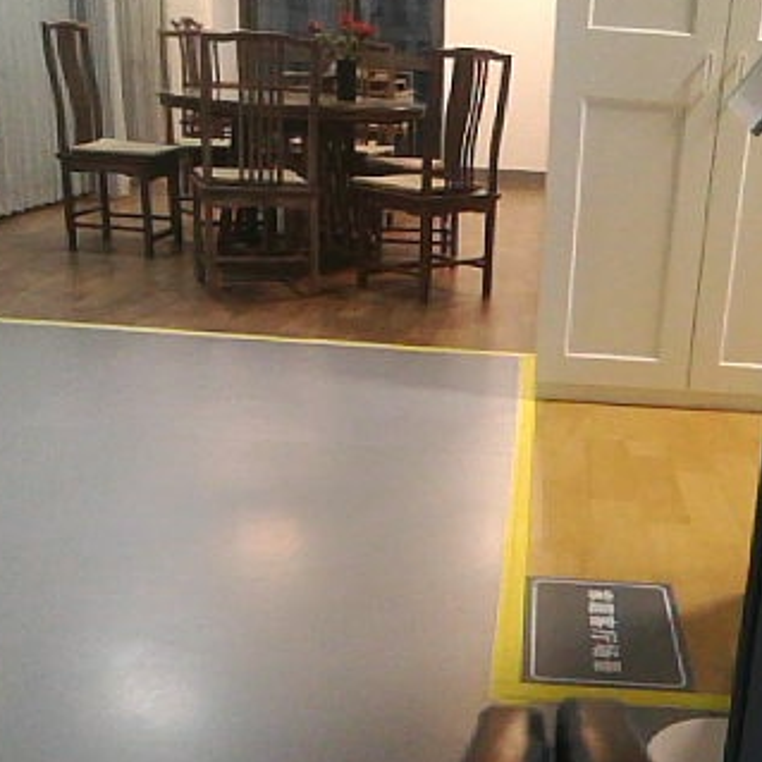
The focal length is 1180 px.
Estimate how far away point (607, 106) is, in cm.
355.6
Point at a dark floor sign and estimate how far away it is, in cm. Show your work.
Location: (593, 629)
Edge pixels: (528, 628), (683, 637)
Apparent size = √((683 − 528)² + (637 − 628)²) = 155 px
Real size ≈ 29.0 cm
Depth = focal length × real size ÷ apparent size = 1180 × 29.0 ÷ 155 = 220.8 cm
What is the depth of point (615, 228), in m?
3.68
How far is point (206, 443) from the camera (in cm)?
309.3
